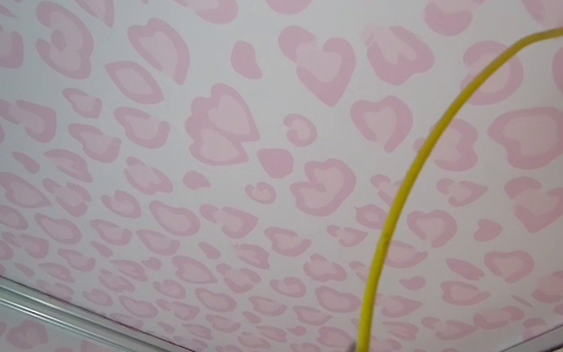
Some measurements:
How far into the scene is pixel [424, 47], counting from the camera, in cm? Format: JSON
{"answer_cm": 32.7}
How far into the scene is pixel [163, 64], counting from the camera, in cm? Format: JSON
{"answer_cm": 43.7}
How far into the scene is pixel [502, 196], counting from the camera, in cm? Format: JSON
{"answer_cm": 40.7}
